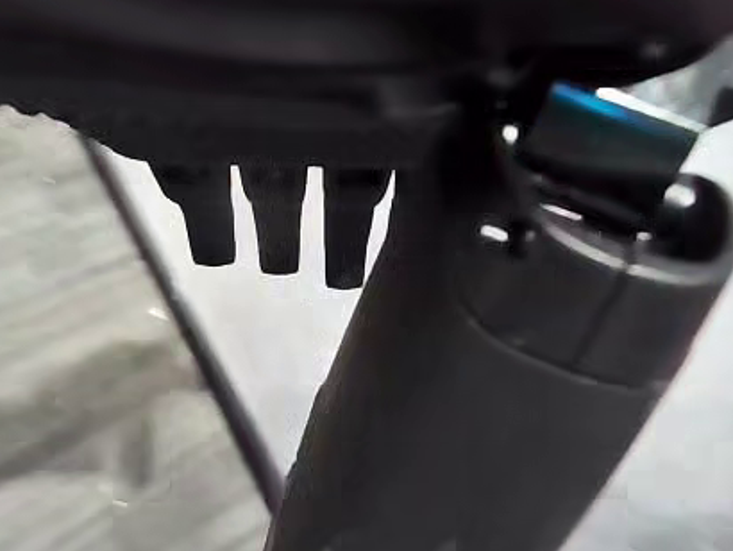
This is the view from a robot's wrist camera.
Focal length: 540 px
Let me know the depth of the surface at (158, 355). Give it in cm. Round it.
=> 73 centimeters
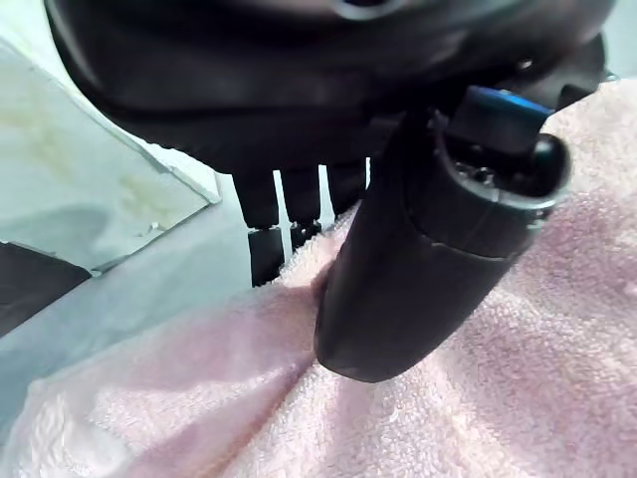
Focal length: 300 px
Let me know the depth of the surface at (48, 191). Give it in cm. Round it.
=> 22 centimeters
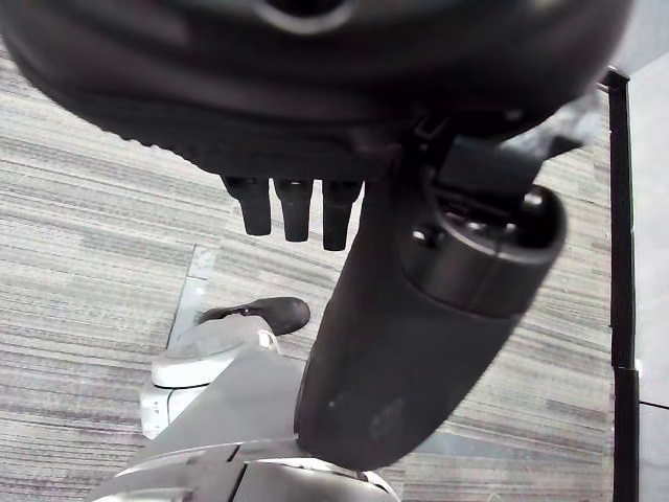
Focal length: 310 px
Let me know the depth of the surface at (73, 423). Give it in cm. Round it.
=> 49 centimeters
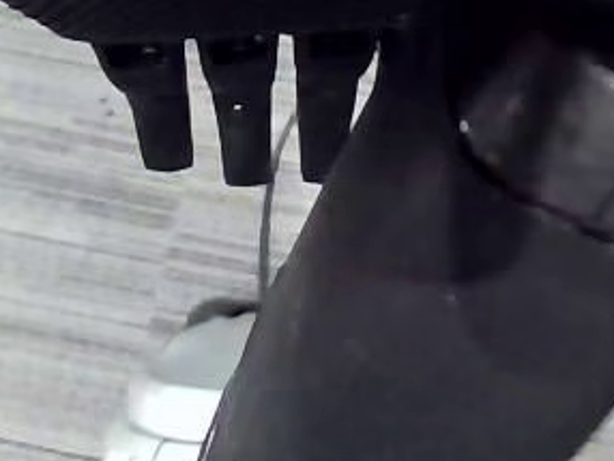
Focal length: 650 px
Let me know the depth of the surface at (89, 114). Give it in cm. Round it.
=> 69 centimeters
